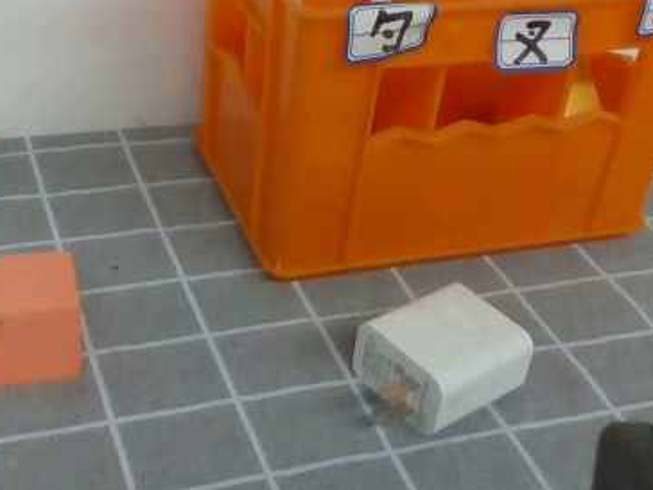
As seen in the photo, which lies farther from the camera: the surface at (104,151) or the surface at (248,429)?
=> The surface at (104,151)
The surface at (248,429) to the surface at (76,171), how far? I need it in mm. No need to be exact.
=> 205 millimeters
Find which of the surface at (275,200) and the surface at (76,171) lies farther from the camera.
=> The surface at (76,171)
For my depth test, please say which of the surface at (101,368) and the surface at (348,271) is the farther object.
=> The surface at (348,271)
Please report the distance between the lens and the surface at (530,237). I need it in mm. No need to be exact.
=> 549 millimeters
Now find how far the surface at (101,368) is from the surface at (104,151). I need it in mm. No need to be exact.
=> 178 millimeters
